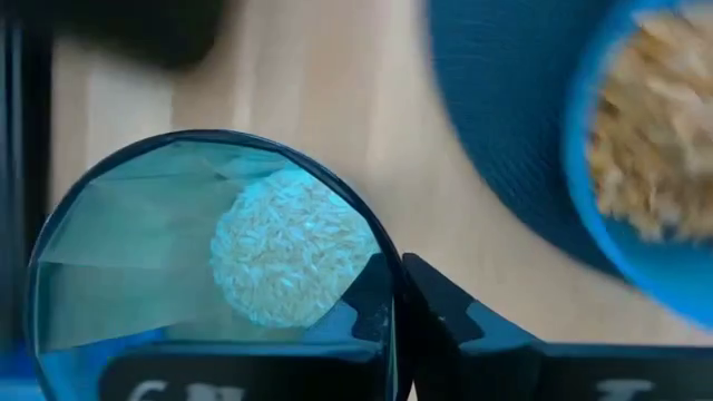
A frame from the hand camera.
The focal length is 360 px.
Q1. If you stretched a string from point column 386, row 282 straight to point column 628, row 86, how long would it be?
A1. Roughly 16.5cm.

Q2. Calculate the distance from point column 10, row 90 to the blue bowl located at column 657, row 167.
A2. Roughly 40.1cm.

Q3. Estimate depth: point column 386, row 282.
A3. Roughly 8.4cm.

Q4. Are the camera and the blue bowl located at column 657, row 167 separated by more than 42cm?
A4. Nope.

Q5. What distance is point column 628, row 86 from the camera at?
A5. Roughly 16.9cm.

